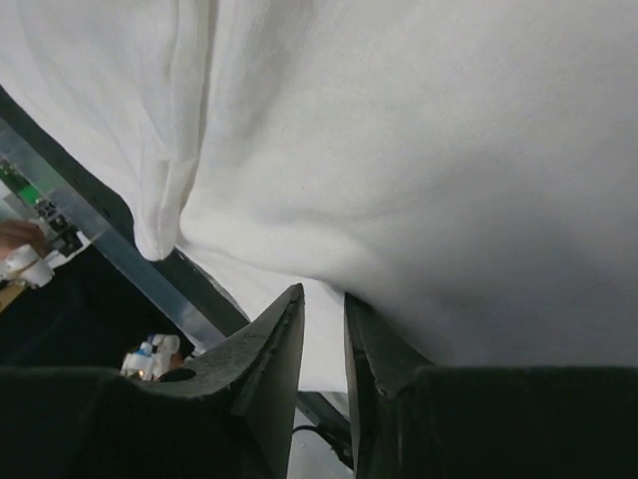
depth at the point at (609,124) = 58 mm.
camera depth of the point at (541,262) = 83 mm.
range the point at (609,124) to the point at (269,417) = 90 mm.
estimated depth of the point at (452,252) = 98 mm.
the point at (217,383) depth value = 71 mm.
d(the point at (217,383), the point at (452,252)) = 58 mm.
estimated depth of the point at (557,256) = 79 mm.
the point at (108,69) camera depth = 147 mm.
